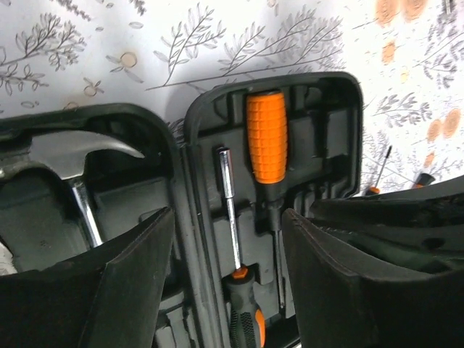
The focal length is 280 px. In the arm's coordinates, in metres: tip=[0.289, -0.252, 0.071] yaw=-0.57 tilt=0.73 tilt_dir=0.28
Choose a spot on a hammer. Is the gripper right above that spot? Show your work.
Hammer: at (61, 151)
Going straight down, the gripper lands at: (201, 192)
Offset right in the image ≈ -0.070 m
Offset up in the image ≈ 0.033 m
Image right, in the arm's axes = (cos(yaw), sin(yaw)) = (cos(-0.57), sin(-0.57)) = (0.842, -0.540)
Image up, in the arm's axes = (-sin(yaw), cos(yaw)) = (0.540, 0.842)
Move = offset right · image right + offset up · image up = -0.070 · (0.842, -0.540) + 0.033 · (0.540, 0.842) = (-0.041, 0.066) m
Target = tip + move = (0.289, -0.252) + (-0.041, 0.066) = (0.248, -0.186) m
Distance to move = √((-0.041)² + 0.066²) = 0.078 m
Lined up (within 0.02 m)? 0.078 ≥ 0.02, so no
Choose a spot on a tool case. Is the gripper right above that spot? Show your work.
Tool case: at (176, 177)
Going straight down, the gripper lands at: (201, 192)
Offset right in the image ≈ -0.016 m
Offset up in the image ≈ 0.014 m
Image right, in the arm's axes = (cos(yaw), sin(yaw)) = (cos(-0.57), sin(-0.57)) = (0.842, -0.540)
Image up, in the arm's axes = (-sin(yaw), cos(yaw)) = (0.540, 0.842)
Move = offset right · image right + offset up · image up = -0.016 · (0.842, -0.540) + 0.014 · (0.540, 0.842) = (-0.006, 0.020) m
Target = tip + move = (0.289, -0.252) + (-0.006, 0.020) = (0.283, -0.232) m
Distance to move = √((-0.006)² + 0.020²) = 0.021 m
Lined up (within 0.02 m)? 0.021 ≥ 0.02, so no
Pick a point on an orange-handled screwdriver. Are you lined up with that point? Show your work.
Orange-handled screwdriver: at (266, 117)
Going straight down, the gripper lands at: (201, 192)
Offset right in the image ≈ 0.048 m
Offset up in the image ≈ 0.042 m
Image right, in the arm's axes = (cos(yaw), sin(yaw)) = (cos(-0.57), sin(-0.57)) = (0.842, -0.540)
Image up, in the arm's axes = (-sin(yaw), cos(yaw)) = (0.540, 0.842)
Move = offset right · image right + offset up · image up = 0.048 · (0.842, -0.540) + 0.042 · (0.540, 0.842) = (0.063, 0.009) m
Target = tip + move = (0.289, -0.252) + (0.063, 0.009) = (0.352, -0.243) m
Distance to move = √(0.063² + 0.009²) = 0.064 m
Lined up (within 0.02 m)? 0.064 ≥ 0.02, so no
